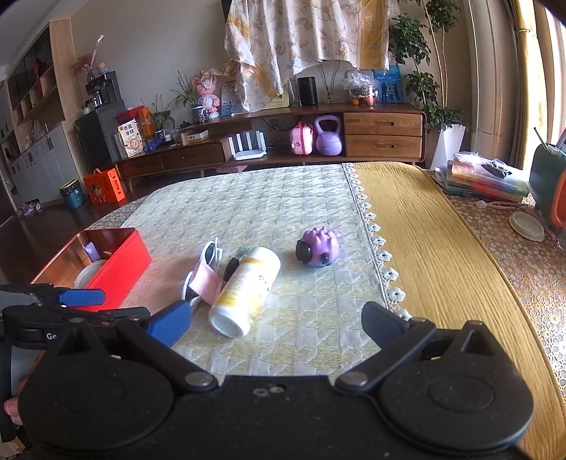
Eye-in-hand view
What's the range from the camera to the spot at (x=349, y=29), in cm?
approximately 124.7 centimetres
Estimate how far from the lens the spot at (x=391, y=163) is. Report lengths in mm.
approximately 582 millimetres
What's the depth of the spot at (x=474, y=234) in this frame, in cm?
approximately 33.4 centimetres
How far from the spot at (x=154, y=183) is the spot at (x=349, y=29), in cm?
approximately 204.1 centimetres
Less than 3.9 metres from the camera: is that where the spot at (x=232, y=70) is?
yes
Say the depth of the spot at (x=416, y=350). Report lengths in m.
approximately 0.067 metres
